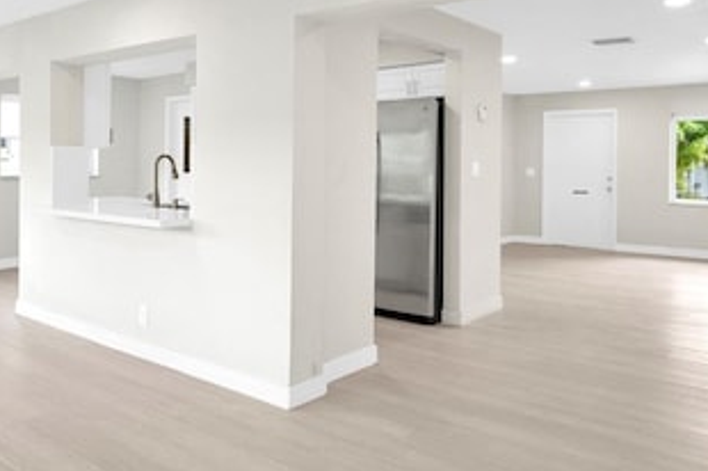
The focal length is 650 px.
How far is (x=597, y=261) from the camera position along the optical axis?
31.9 feet

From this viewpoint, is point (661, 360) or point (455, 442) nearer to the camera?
point (455, 442)

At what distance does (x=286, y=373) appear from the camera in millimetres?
3689

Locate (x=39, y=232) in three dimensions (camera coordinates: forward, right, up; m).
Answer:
(5.16, -2.64, 0.02)

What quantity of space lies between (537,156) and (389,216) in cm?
638

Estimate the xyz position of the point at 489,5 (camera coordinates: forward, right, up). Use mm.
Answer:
(5026, 1012, 1766)

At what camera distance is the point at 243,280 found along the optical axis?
3843 mm

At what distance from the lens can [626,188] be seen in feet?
35.2

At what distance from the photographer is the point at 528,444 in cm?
348

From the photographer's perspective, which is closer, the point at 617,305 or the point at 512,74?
the point at 617,305

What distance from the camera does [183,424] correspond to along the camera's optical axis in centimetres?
341

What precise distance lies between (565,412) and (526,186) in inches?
319

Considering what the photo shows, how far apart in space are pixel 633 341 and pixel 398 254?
1.87m

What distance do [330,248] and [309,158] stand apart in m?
0.64

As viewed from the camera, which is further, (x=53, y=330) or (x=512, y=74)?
(x=512, y=74)

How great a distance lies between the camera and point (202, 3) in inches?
153

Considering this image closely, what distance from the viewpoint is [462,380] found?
437 centimetres

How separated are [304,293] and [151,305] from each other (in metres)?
1.24

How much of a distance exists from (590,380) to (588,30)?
127 inches

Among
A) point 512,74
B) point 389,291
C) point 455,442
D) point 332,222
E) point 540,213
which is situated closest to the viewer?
point 455,442

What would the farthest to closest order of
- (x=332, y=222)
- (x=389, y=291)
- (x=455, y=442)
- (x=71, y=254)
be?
(x=389, y=291) > (x=71, y=254) > (x=332, y=222) > (x=455, y=442)

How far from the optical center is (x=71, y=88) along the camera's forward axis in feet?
16.4

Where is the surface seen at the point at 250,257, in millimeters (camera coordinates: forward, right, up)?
(3798, -624, -121)
